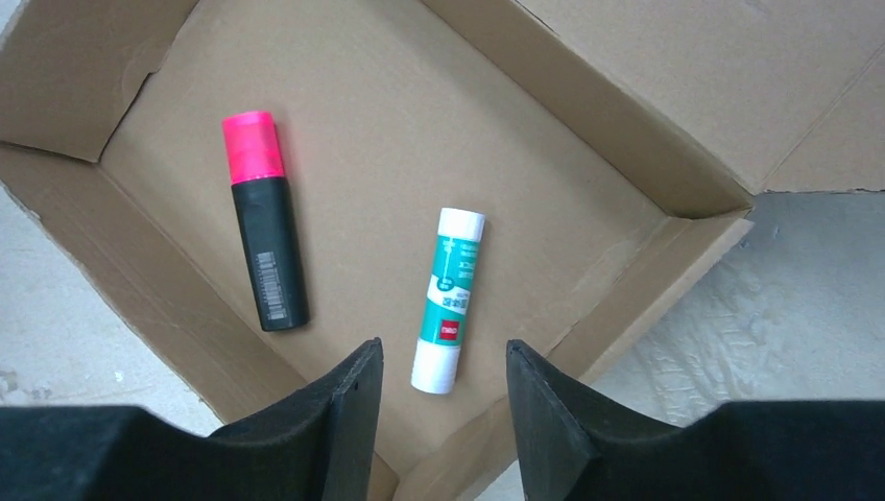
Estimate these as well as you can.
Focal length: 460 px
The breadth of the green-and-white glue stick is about 0.018 metres.
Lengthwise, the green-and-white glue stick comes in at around 0.081 metres.
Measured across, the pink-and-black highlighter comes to 0.026 metres.
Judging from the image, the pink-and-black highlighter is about 0.104 metres long.
